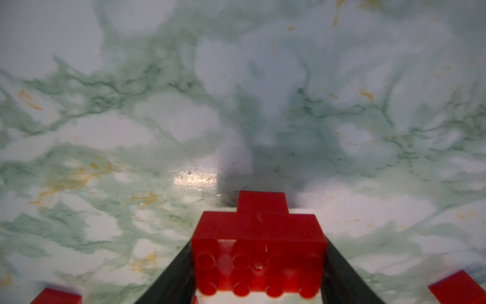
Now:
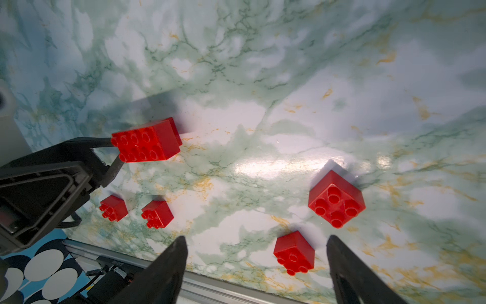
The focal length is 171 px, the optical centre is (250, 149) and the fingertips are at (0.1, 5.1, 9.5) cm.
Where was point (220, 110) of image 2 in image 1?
[377, 200]
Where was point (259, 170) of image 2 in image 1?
[385, 266]
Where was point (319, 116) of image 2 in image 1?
[484, 227]
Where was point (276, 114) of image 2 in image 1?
[443, 217]
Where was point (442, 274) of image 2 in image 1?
out of view
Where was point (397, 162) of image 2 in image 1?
out of view
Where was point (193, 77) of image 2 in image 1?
[362, 154]
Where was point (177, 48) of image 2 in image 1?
[361, 111]
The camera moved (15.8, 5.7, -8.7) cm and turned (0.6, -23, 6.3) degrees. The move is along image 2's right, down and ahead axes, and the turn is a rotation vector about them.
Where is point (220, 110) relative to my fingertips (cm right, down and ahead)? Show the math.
Match in image 1: (377, 200)
Lens distortion: small
Corrected for the turn = (377, 200) rotated by (-0.6, 23, -6.3) degrees = (553, 205)
Disparity in x = 553 - 220 = 333 px
Pixels from centre = 553 - 250 = 303 px
Depth = (focal length × move right - pixels from centre × move ahead) / disparity = (171 × 15.8 - 303 × (-8.7)) / 333 = (2701.8 - (-2636.1)) / 333 = 5337.9 / 333 = 16.0 cm
Right of the camera = (x - centre x) × depth / focal length = (220 - 250) × 16.0 / 171 = -2.8 cm
Down from the camera = (y - centre y) × depth / focal length = (110 - 149) × 16.0 / 171 = -3.6 cm
From the fingertips = (right, down, depth) - fingertips = (-2.8, -3.6, 16.0) - (0.1, 5.1, 9.5) = (-2.9, -8.7, 6.5) cm
Between the fingers? no
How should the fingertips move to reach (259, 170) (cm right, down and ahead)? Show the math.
Match in image 1: (385, 266)
Lens distortion: small
Corrected for the turn = (385, 266) rotated by (-0.6, 23, -6.3) degrees = (592, 317)
Disparity in x = 592 - 259 = 333 px
Pixels from centre = 592 - 250 = 342 px
Depth = (focal length × move right - pixels from centre × move ahead) / disparity = (171 × 15.8 - 342 × (-8.7)) / 333 = (2701.8 - (-2975.4)) / 333 = 5677.2 / 333 = 17.0 cm
Right of the camera ≈ 0.9 cm
Down from the camera ≈ 1.9 cm
From the fingertips = (right, down, depth) - fingertips = (0.9, 1.9, 17.0) - (0.1, 5.1, 9.5) = (0.8, -3.2, 7.5) cm
Between the fingers? no
